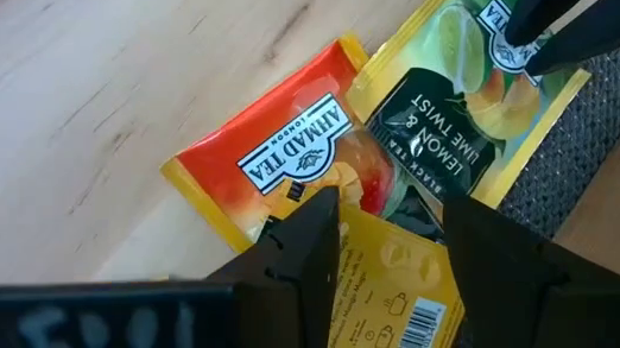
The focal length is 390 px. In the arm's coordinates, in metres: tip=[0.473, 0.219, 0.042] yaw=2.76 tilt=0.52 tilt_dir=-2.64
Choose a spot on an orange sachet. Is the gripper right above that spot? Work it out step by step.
Orange sachet: at (280, 158)
Where the gripper would land: (389, 202)
Gap right in the image ≈ -0.032 m
Gap up in the image ≈ 0.013 m
Image right, in the arm's axes = (cos(yaw), sin(yaw)) = (cos(2.76), sin(2.76)) = (-0.928, 0.372)
Image up, in the arm's axes = (-sin(yaw), cos(yaw)) = (-0.372, -0.928)
Move = gap right · image right + gap up · image up = -0.032 · (-0.928, 0.372) + 0.013 · (-0.372, -0.928) = (0.025, -0.024) m
Target = tip + move = (0.473, 0.219) + (0.025, -0.024) = (0.498, 0.195) m
Length of the move = √(0.025² + (-0.024)²) = 0.035 m
Lined up (within 0.02 m)? 0.035 ≥ 0.02, so no
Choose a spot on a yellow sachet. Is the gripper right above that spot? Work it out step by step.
Yellow sachet: at (387, 276)
Where the gripper would land: (389, 202)
Gap right in the image ≈ -0.001 m
Gap up in the image ≈ -0.022 m
Image right, in the arm's axes = (cos(yaw), sin(yaw)) = (cos(2.76), sin(2.76)) = (-0.928, 0.372)
Image up, in the arm's axes = (-sin(yaw), cos(yaw)) = (-0.372, -0.928)
Move = gap right · image right + gap up · image up = -0.001 · (-0.928, 0.372) + (-0.022) · (-0.372, -0.928) = (0.009, 0.020) m
Target = tip + move = (0.473, 0.219) + (0.009, 0.020) = (0.482, 0.239) m
Length of the move = √(0.009² + 0.020²) = 0.022 m
Lined up (within 0.02 m)? 0.022 ≥ 0.02, so no
